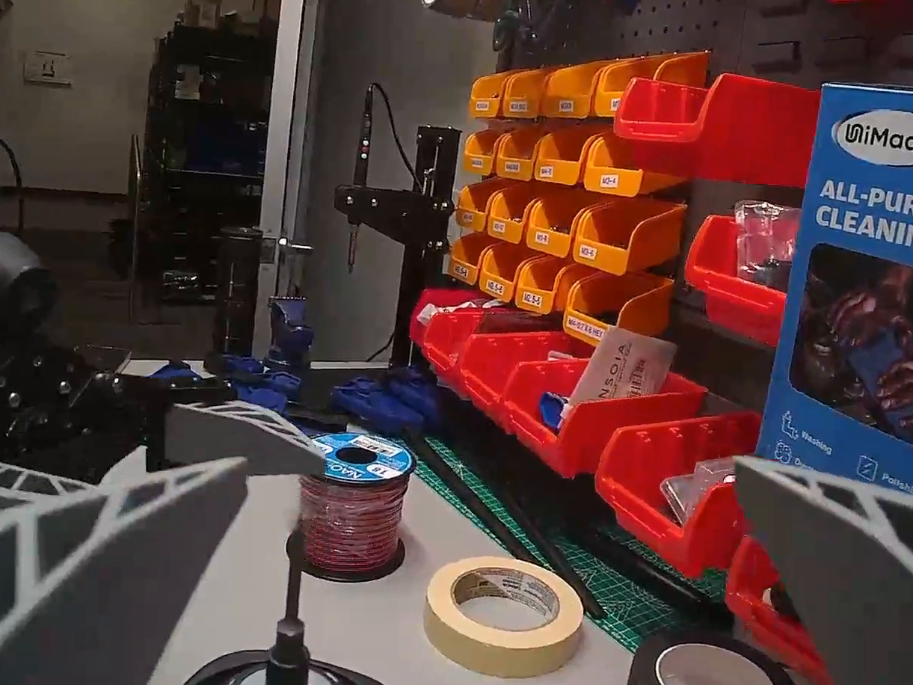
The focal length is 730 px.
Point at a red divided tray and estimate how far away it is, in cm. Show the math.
Pixel: (740, 127)
Edge pixels: (705, 178), (724, 74)
Apparent size = √((724 - 705)² + (178 - 74)²) = 106 px
Real size ≈ 7.6 cm
Distance from the camera = focal length × real size / apparent size = 730 × 7.6 / 106 = 52.3 cm
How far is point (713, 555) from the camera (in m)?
0.467
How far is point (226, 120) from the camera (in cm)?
419.6
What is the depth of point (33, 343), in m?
0.263
